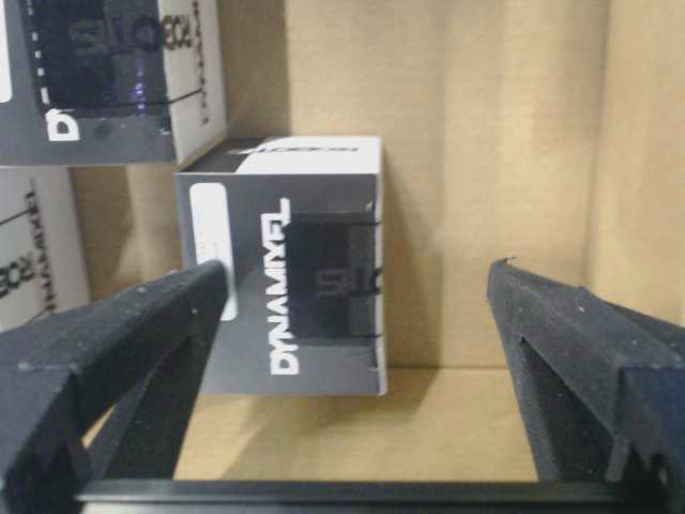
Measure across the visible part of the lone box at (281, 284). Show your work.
Actual span ≈ 7.0 cm
Edges: (279, 138), (284, 393)
Span in pixels = √((284 - 279)² + (393 - 138)²) = 255 px
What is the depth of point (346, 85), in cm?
19.8
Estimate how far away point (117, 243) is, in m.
0.218
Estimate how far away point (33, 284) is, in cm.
18.6
